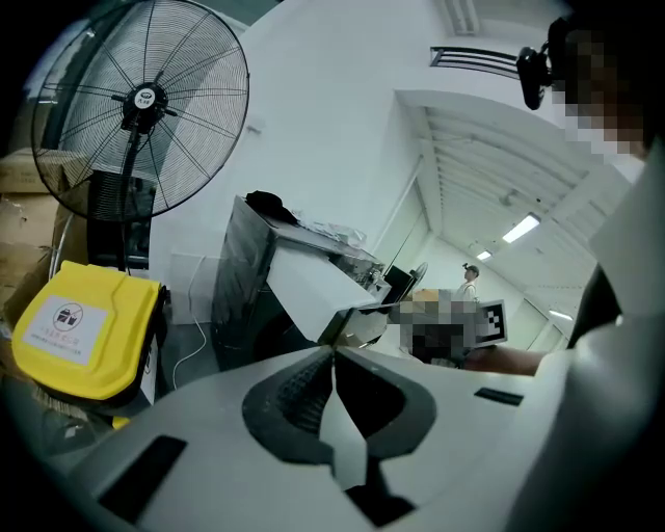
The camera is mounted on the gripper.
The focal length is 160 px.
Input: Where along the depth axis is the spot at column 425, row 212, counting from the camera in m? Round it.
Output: approximately 3.4 m
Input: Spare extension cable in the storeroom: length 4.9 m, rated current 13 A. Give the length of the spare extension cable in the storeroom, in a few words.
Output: 4.9 m
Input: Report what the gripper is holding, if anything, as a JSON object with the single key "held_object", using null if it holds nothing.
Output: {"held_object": null}
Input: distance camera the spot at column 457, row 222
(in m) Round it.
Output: approximately 3.3 m
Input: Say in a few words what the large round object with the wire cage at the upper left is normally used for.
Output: Blowing air to cool people
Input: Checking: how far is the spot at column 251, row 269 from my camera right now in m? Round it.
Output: approximately 0.4 m
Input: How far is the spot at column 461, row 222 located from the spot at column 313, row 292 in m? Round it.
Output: approximately 4.5 m
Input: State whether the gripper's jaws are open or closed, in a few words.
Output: Closed, with the tips together
